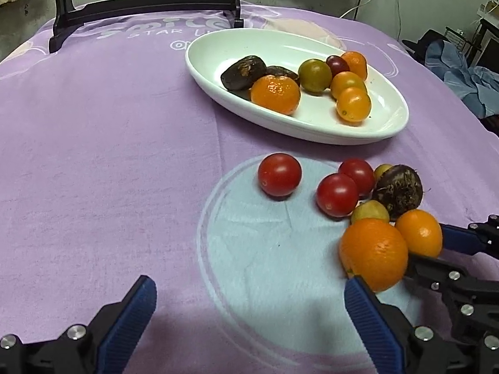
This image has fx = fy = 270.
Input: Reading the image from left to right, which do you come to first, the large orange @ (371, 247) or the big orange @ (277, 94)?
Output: the big orange
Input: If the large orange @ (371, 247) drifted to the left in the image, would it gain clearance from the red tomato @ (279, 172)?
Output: no
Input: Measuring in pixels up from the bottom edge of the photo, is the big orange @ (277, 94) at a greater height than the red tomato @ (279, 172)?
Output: yes
